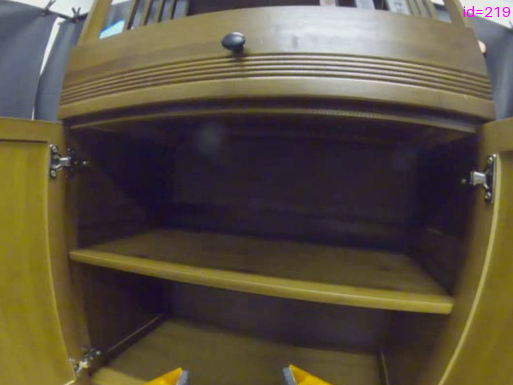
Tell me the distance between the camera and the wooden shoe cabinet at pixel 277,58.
Looks like 31.0 cm.
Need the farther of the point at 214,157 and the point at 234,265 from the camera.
That would be the point at 214,157.
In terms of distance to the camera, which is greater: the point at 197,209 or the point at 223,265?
I think the point at 197,209.
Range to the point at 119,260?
Depth: 38.6 cm.
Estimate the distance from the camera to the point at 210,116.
Depth: 36.4 cm.
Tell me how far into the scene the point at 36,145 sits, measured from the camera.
Close to 35.3 cm.
